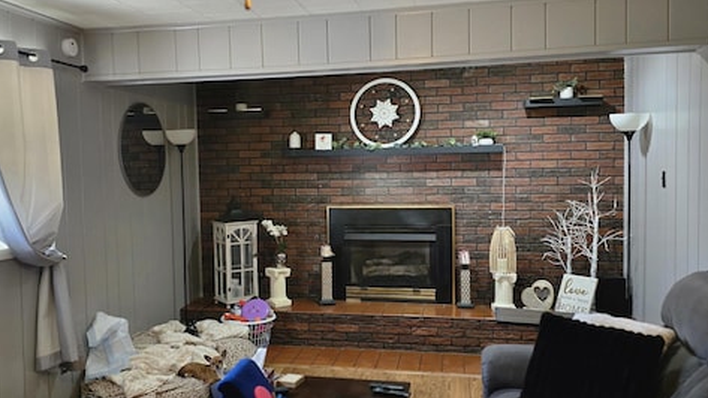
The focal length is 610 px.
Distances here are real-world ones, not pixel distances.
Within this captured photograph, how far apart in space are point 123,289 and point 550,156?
3.53 m

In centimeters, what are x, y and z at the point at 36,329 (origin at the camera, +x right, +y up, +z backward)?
(-178, -74, -330)

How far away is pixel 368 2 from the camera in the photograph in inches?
128

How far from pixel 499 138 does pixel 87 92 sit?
324 cm

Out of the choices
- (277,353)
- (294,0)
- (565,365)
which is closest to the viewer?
(565,365)

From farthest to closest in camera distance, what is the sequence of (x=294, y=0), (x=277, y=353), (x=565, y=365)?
(x=277, y=353) → (x=294, y=0) → (x=565, y=365)

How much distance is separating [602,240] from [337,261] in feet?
7.14

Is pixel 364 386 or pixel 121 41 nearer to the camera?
pixel 364 386

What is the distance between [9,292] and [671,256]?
12.5 ft

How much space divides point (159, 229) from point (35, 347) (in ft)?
5.59

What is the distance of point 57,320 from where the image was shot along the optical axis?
333 centimetres

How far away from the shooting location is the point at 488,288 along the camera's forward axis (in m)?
5.23

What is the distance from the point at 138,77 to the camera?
3712 mm

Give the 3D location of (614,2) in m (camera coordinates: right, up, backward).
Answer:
(1.33, 1.01, -3.21)

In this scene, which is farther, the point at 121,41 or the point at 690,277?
the point at 121,41

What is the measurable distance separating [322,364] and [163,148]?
217 centimetres

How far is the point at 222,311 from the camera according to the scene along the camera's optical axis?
16.8ft

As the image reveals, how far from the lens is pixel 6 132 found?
9.53 feet

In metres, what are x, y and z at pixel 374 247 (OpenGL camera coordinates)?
(0.18, -0.43, -5.40)

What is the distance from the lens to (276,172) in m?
5.55

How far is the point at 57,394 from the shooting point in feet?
11.5

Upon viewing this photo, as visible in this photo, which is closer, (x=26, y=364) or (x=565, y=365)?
(x=565, y=365)

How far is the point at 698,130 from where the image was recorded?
331 centimetres
